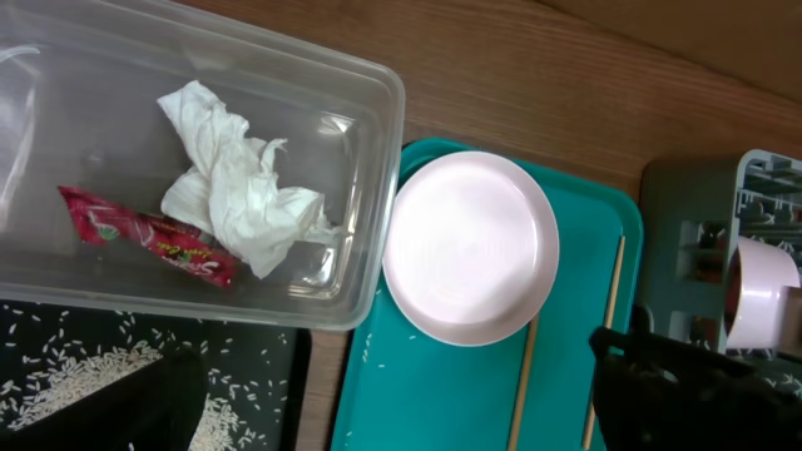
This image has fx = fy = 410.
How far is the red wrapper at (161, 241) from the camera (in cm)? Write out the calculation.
Real span ≈ 12.9 cm
Opposite edges: (71, 212), (236, 266)
Apparent span = √((236 − 71)² + (266 − 212)²) = 174 px
Depth = focal length × real span / apparent span = 410 × 12.9 / 174 = 30.4 cm
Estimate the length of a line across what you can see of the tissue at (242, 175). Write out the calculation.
Real span ≈ 8.7 cm
Opposite edges: (206, 231), (266, 141)
Apparent span = √((266 − 206)² + (231 − 141)²) = 108 px
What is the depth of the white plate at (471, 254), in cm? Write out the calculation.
Real span ≈ 18.7 cm
Opposite edges: (453, 344), (493, 154)
Apparent span = √((493 − 453)² + (344 − 154)²) = 194 px
Depth = focal length × real span / apparent span = 410 × 18.7 / 194 = 39.5 cm
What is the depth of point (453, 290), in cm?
40.2
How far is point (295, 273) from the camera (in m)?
0.36
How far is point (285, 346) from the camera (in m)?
0.36
